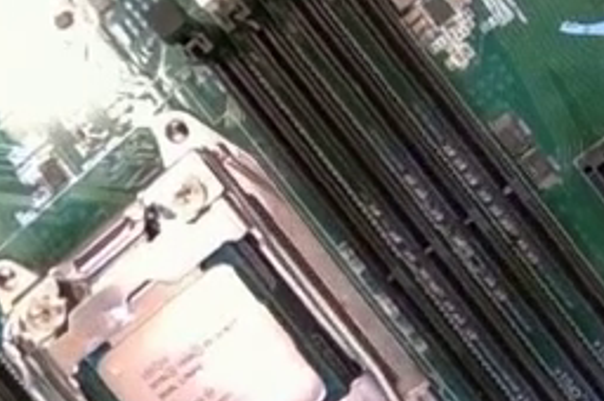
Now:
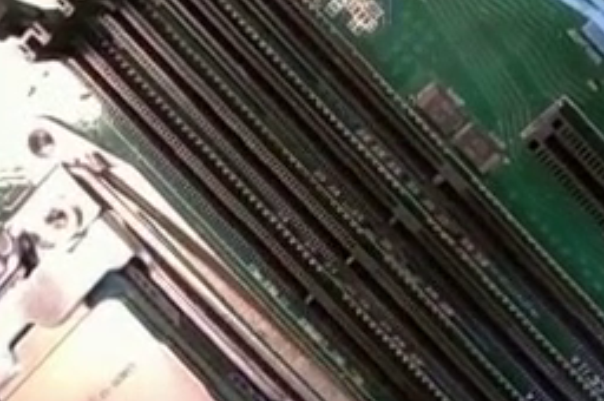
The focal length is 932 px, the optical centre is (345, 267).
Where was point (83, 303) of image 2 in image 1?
[198, 266]
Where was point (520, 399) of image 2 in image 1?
[550, 373]
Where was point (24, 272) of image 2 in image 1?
[147, 237]
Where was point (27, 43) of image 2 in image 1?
[191, 50]
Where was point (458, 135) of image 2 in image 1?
[524, 157]
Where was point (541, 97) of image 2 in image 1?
[592, 133]
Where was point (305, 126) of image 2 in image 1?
[403, 138]
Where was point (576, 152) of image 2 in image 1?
out of view
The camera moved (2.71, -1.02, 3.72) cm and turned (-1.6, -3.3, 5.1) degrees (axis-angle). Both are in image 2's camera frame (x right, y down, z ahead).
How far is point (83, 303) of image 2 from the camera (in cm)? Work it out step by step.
Same point in image 1: (198, 266)
Lens distortion: small
Corrected for the turn = (198, 266) rotated by (1.6, 3.3, -5.1) degrees = (252, 251)
Disparity in x = 252 - 83 = 169 px
Pixels from centre = 252 - 345 = -93 px
Depth = (focal length × move right - pixels from centre × move ahead) / disparity = (932 × 2.71 - (-93) × 3.72) / 169 = (2525.72 - (-345.96)) / 169 = 2871.68 / 169 = 17.0 cm
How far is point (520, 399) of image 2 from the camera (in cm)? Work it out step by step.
Same point in image 1: (550, 373)
Lens distortion: small
Corrected for the turn = (550, 373) rotated by (1.6, 3.3, -5.1) degrees = (614, 327)
Disparity in x = 614 - 520 = 94 px
Pixels from centre = 614 - 345 = 269 px
Depth = (focal length × move right - pixels from centre × move ahead) / disparity = (932 × 2.71 - 269 × 3.72) / 94 = (2525.72 - 1000.68) / 94 = 1525.04 / 94 = 16.2 cm
